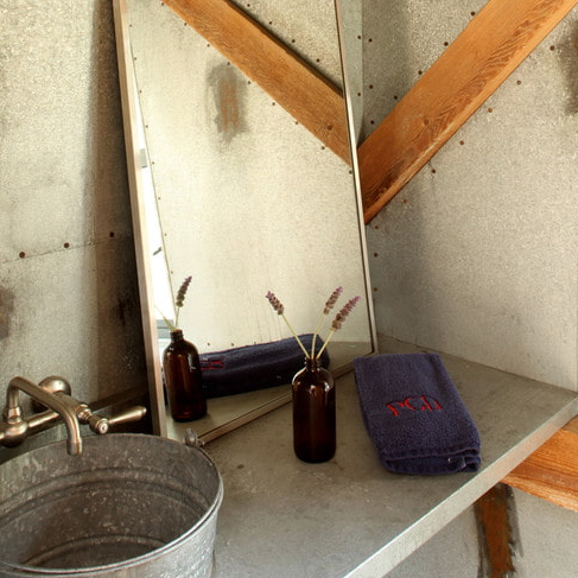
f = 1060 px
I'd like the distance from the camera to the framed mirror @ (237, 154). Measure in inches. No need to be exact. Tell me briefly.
The depth of the framed mirror @ (237, 154) is 73 inches.
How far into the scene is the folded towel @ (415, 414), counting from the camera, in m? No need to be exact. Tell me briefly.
The folded towel @ (415, 414) sits 1.71 metres from the camera.
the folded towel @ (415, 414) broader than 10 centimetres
Yes.
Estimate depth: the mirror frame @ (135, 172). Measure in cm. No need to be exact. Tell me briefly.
Looking through the camera, the mirror frame @ (135, 172) is about 169 centimetres away.
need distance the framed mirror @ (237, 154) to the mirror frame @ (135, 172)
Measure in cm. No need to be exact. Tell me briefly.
The straight-line distance between the framed mirror @ (237, 154) and the mirror frame @ (135, 172) is 22 centimetres.
